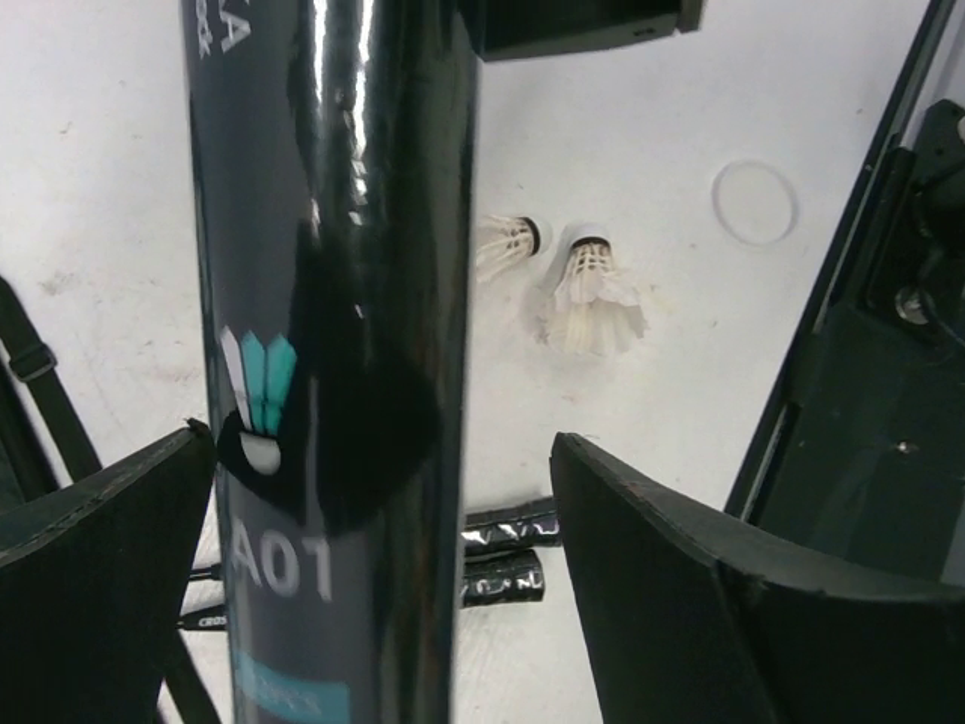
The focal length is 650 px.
With y pointing up, when moving the mouse from the white shuttlecock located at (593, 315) to the long black tube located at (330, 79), is the vertical offset negative or positive?
=> positive
If the white shuttlecock is to end up where the long black tube is now, must it go right or left in the camera view?
=> left
Rotate this image 180 degrees: would the long black tube then appear lower than the white shuttlecock?
=> yes
If I stand where the camera is, which way do I move my hand to go from the white shuttlecock to the long black tube, right or left?
=> left
Dragging both straight at the camera, does the white shuttlecock reach it after the long black tube?
=> yes
